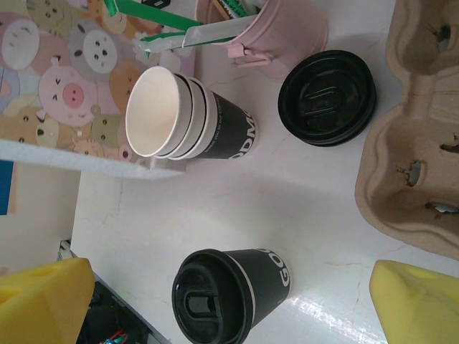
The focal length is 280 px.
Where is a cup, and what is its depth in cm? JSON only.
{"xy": [225, 292], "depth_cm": 22.8}
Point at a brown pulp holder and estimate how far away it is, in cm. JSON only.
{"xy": [407, 188], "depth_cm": 23.2}
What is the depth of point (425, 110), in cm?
19.9
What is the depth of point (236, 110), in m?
0.324
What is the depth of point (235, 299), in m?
0.230
